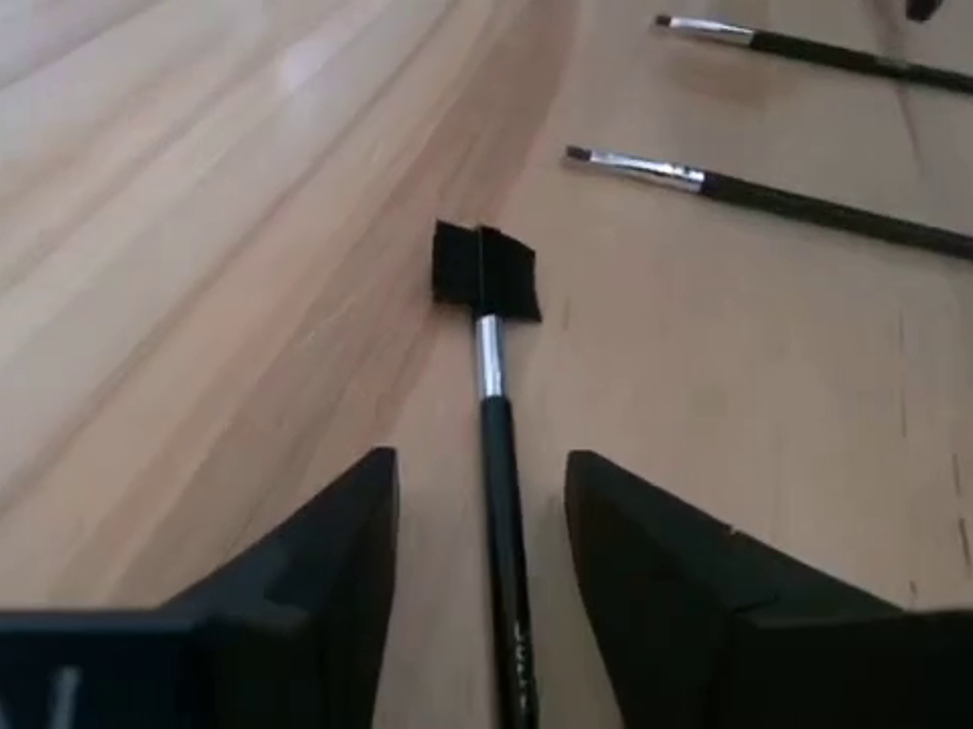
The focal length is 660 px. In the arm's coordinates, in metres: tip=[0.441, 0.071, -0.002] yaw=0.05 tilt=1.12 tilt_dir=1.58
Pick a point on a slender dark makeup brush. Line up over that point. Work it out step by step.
Slender dark makeup brush: at (497, 466)
Going straight down, the gripper lands at: (484, 489)
Error right in the image ≈ 0.002 m
Error up in the image ≈ 0.004 m
Image right, in the arm's axes = (cos(yaw), sin(yaw)) = (cos(0.05), sin(0.05)) = (0.999, 0.050)
Image up, in the arm's axes = (-sin(yaw), cos(yaw)) = (-0.050, 0.999)
Move = error right · image right + error up · image up = 0.002 · (0.999, 0.050) + 0.004 · (-0.050, 0.999) = (0.002, 0.004) m
New position = tip + move = (0.441, 0.071) + (0.002, 0.004) = (0.443, 0.075) m
Length of the move = √(0.002² + 0.004²) = 0.004 m
Lined up before the move (within 0.02 m)? 0.004 < 0.02, so yes
